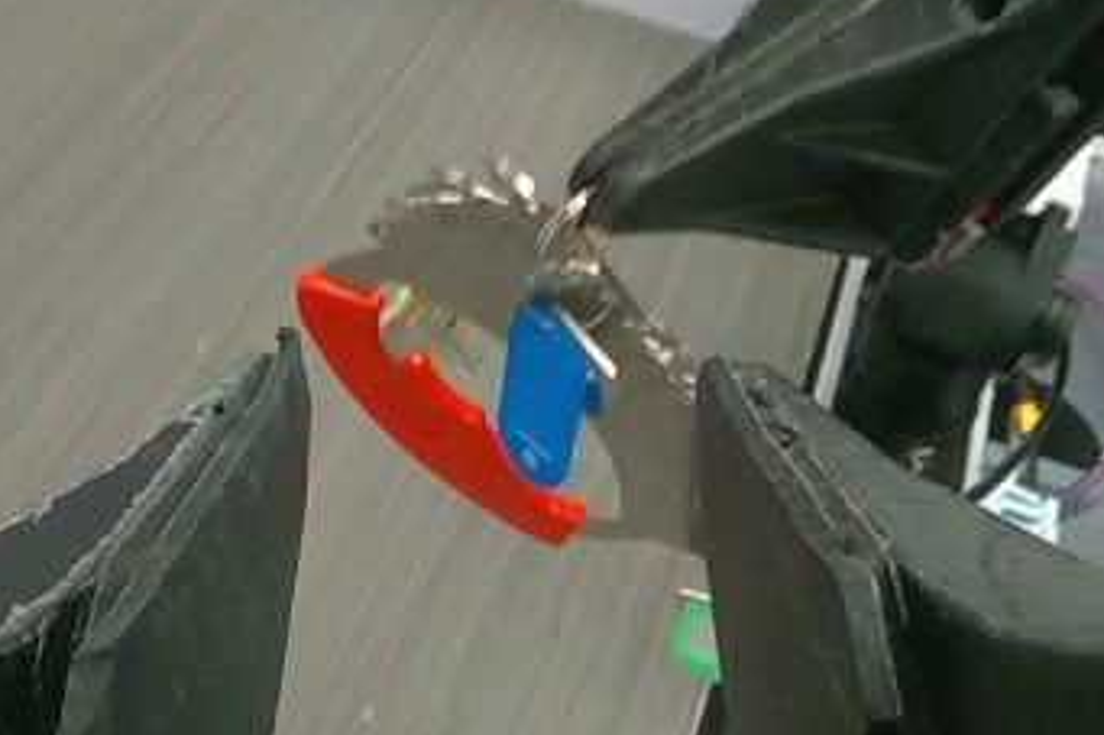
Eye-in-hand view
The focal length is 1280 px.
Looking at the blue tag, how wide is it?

2 centimetres

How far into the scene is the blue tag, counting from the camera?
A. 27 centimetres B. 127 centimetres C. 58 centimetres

A.

